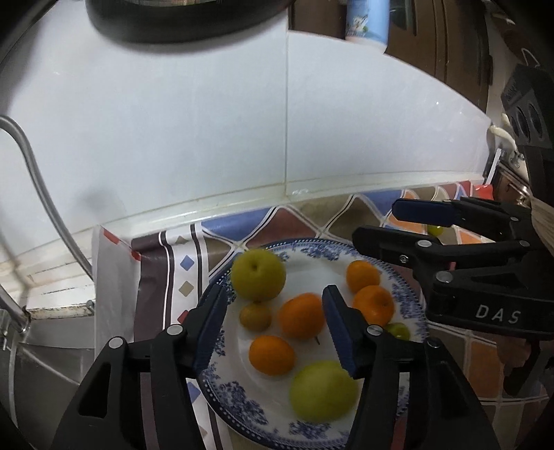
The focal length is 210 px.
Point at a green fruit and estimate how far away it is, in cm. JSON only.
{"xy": [258, 274], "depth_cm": 17.3}
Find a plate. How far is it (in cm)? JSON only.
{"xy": [251, 400], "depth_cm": 12.1}
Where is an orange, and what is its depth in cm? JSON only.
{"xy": [272, 355], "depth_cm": 13.4}
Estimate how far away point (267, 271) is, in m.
0.17
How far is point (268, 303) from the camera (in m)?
0.19
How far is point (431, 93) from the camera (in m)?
0.22
